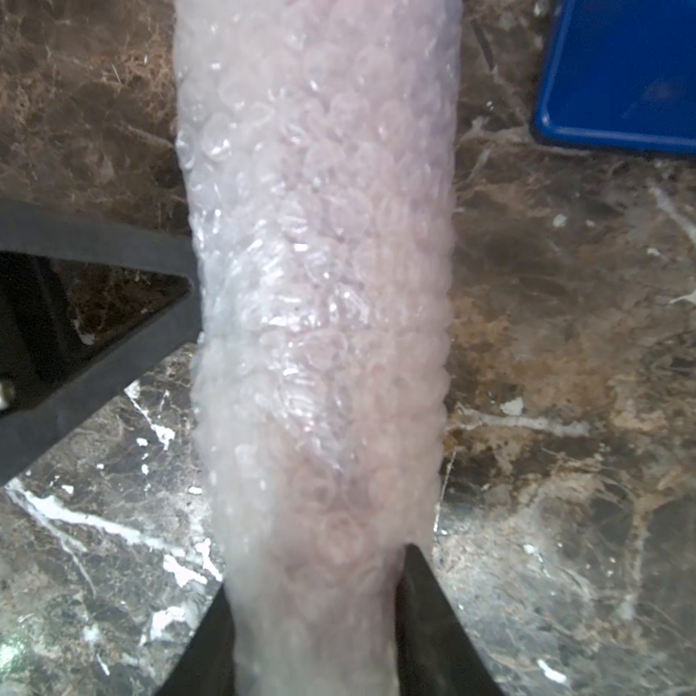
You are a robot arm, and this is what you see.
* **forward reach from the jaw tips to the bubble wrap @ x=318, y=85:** 30 mm
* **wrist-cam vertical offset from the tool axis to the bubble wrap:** Up by 97 mm
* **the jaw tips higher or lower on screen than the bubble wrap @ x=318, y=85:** Lower
